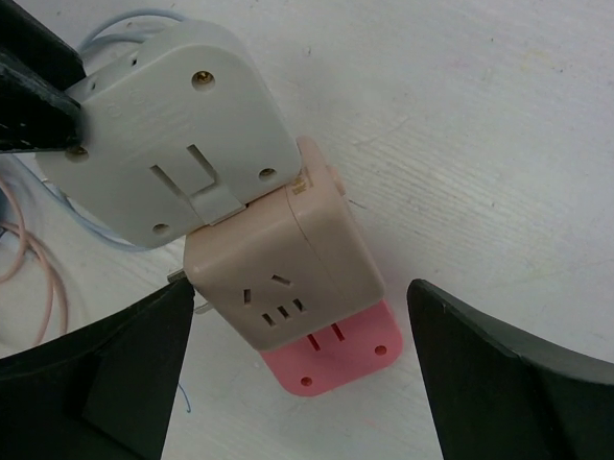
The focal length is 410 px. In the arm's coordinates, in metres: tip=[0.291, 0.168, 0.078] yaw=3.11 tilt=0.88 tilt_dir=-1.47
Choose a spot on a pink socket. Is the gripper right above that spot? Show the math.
Pink socket: pixel (296, 275)
Spot straight below the gripper: (300, 289)
Offset right in the image ≈ 0.001 m
Offset up in the image ≈ 0.006 m
Image right, in the arm's axes = (cos(yaw), sin(yaw)) = (cos(3.11), sin(3.11)) = (-1.000, 0.032)
Image up, in the arm's axes = (-sin(yaw), cos(yaw)) = (-0.032, -1.000)
Move = offset right * image right + offset up * image up = 0.001 * (-1.000, 0.032) + 0.006 * (-0.032, -1.000) = (-0.001, -0.006) m
New position = tip + move = (0.291, 0.168) + (-0.001, -0.006) = (0.290, 0.162) m
Distance to move = sqrt((-0.001)^2 + (-0.006)^2) = 0.006 m
Lined up (within 0.02 m)? 0.006 < 0.02, so yes
